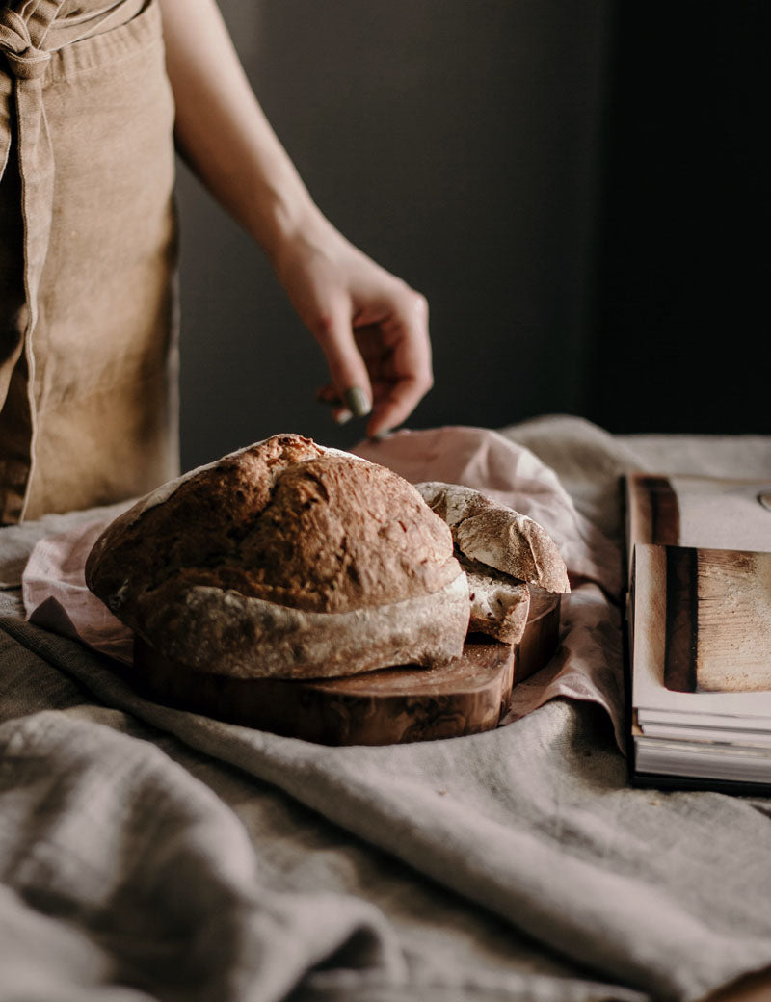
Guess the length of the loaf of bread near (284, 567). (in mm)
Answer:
215 mm
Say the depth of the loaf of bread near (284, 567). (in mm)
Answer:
909 mm
